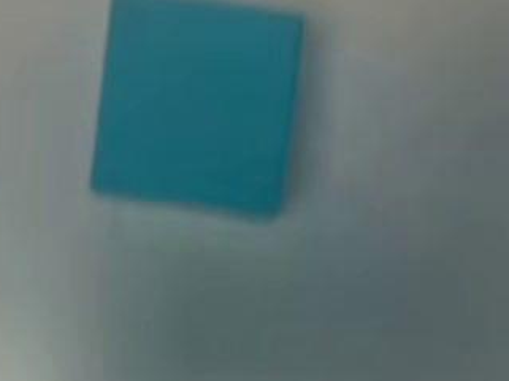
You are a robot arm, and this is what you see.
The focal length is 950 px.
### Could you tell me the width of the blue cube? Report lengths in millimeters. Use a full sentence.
To grasp the blue cube, the gripper must open about 38 millimetres.

